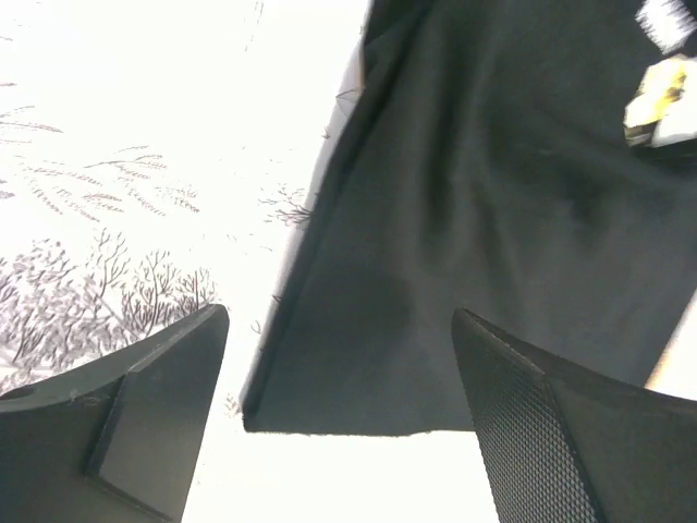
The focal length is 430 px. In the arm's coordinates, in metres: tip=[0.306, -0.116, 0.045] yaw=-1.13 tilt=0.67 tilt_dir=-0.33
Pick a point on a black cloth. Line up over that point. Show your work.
Black cloth: pixel (487, 190)
Where the gripper would land: (305, 288)
Offset right in the picture ≈ 0.087 m
Offset up in the picture ≈ 0.031 m
Picture right, in the arm's axes = (cos(yaw), sin(yaw)) = (cos(-1.13), sin(-1.13)) = (0.427, -0.904)
Picture up, in the arm's axes = (-sin(yaw), cos(yaw)) = (0.904, 0.427)
Move = offset right * picture right + offset up * picture up = 0.087 * (0.427, -0.904) + 0.031 * (0.904, 0.427) = (0.065, -0.065) m
Goal = tip + move = (0.306, -0.116) + (0.065, -0.065) = (0.371, -0.181) m
Distance to move = sqrt(0.065^2 + (-0.065)^2) = 0.092 m
Lined up to begin with (within 0.02 m)? 0.092 >= 0.02, so no
